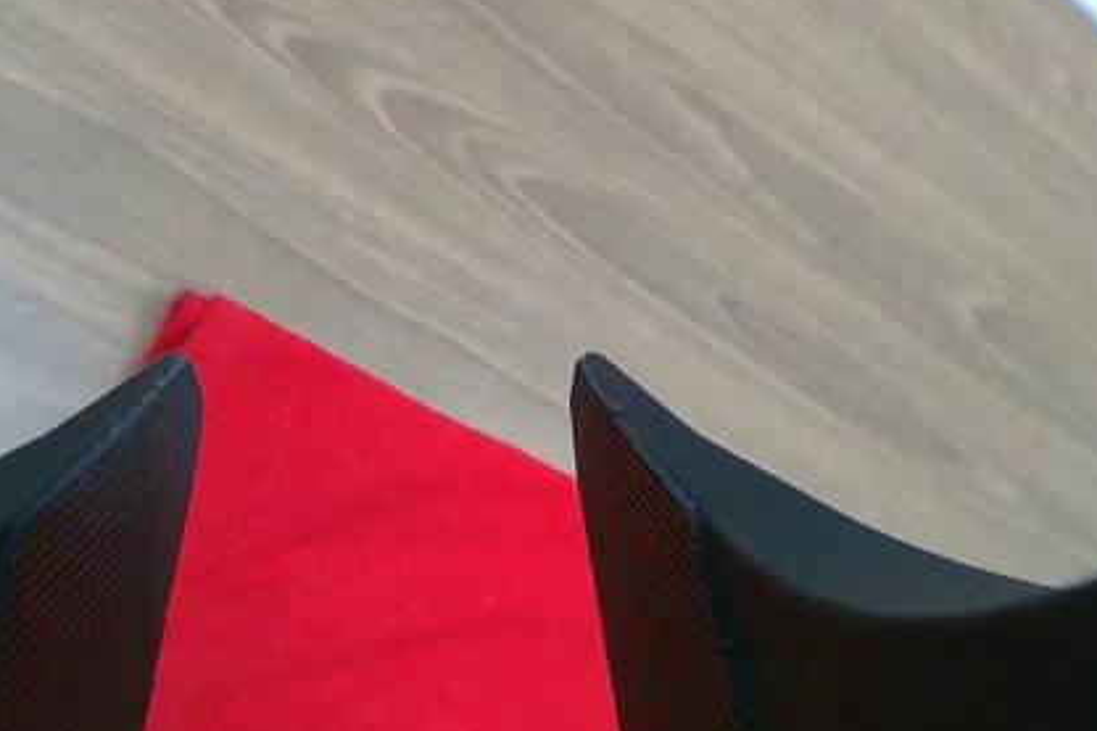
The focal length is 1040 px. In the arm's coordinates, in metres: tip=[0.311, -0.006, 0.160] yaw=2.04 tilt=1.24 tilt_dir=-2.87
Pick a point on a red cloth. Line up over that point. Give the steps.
Red cloth: pixel (383, 687)
Where the gripper would land: (127, 471)
Offset right in the image ≈ 0.076 m
Offset up in the image ≈ -0.056 m
Image right, in the arm's axes = (cos(yaw), sin(yaw)) = (cos(2.04), sin(2.04)) = (-0.452, 0.892)
Image up, in the arm's axes = (-sin(yaw), cos(yaw)) = (-0.892, -0.452)
Move = offset right × image right + offset up × image up = 0.076 × (-0.452, 0.892) + (-0.056) × (-0.892, -0.452) = (0.016, 0.093) m
Goal = tip + move = (0.311, -0.006) + (0.016, 0.093) = (0.327, 0.087) m
Distance to move = √(0.016² + 0.093²) = 0.094 m
Lined up to begin with (within 0.02 m)? 0.094 ≥ 0.02, so no
